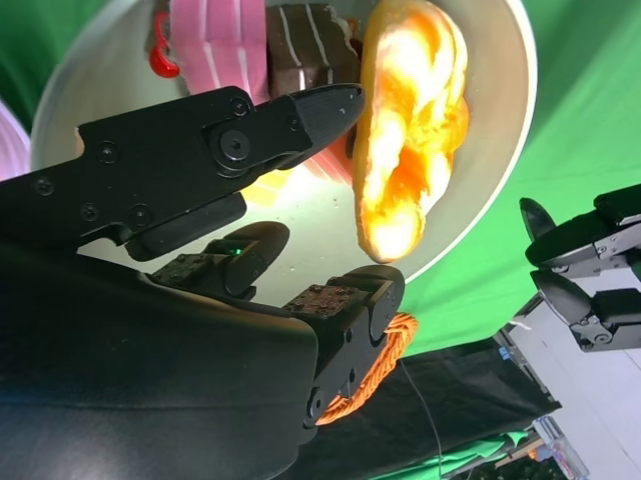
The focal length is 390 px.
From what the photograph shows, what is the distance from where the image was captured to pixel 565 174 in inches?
15.23

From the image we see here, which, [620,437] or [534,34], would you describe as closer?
[534,34]

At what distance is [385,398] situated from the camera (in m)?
0.91

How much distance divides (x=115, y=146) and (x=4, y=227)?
0.02 metres

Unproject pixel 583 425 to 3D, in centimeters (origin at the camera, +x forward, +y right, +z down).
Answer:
(217.1, 145.0, 105.5)

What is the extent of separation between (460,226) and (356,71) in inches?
4.99

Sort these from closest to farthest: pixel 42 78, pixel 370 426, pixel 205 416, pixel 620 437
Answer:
pixel 205 416 → pixel 42 78 → pixel 370 426 → pixel 620 437

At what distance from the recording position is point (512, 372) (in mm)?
1028

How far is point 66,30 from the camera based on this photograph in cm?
16.5

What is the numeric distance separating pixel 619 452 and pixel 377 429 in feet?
6.42

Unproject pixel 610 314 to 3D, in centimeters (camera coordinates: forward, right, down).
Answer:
(23.9, 17.6, 4.7)

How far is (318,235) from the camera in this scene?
25.9 cm

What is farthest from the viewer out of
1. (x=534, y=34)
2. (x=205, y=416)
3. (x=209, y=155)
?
(x=534, y=34)

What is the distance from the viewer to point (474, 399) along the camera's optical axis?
95.2 cm

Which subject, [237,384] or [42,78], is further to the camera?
[42,78]

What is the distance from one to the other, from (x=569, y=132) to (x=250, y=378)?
0.38m

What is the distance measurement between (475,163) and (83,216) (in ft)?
0.66

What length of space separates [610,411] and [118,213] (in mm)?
2670

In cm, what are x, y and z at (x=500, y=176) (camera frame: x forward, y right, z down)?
(21.2, 9.5, -3.5)

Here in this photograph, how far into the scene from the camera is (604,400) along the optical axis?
6.781ft

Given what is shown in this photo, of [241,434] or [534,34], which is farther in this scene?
[534,34]

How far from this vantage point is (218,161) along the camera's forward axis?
0.08 meters

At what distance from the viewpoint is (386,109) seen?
0.457ft
